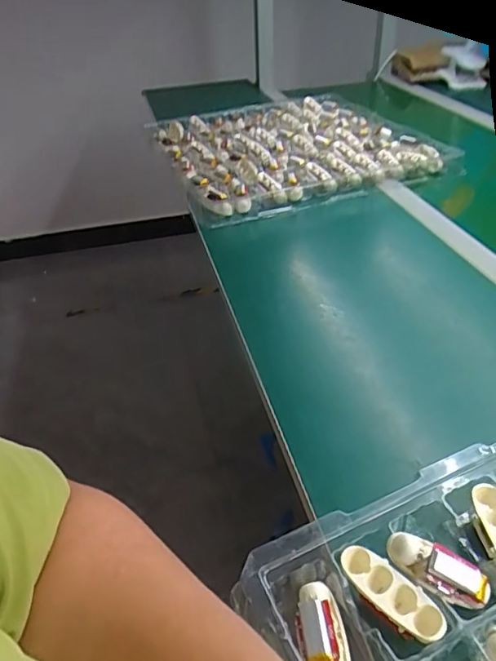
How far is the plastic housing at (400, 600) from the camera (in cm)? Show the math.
Opposite edges: (344, 548), (440, 639)
True size ≈ 7.7 cm
Apparent size = √((440 - 344)² + (639 - 548)²) = 132 px
Focal length ≈ 510 px
Distance = focal length × true size / apparent size = 510 × 7.7 / 132 = 29.8 cm
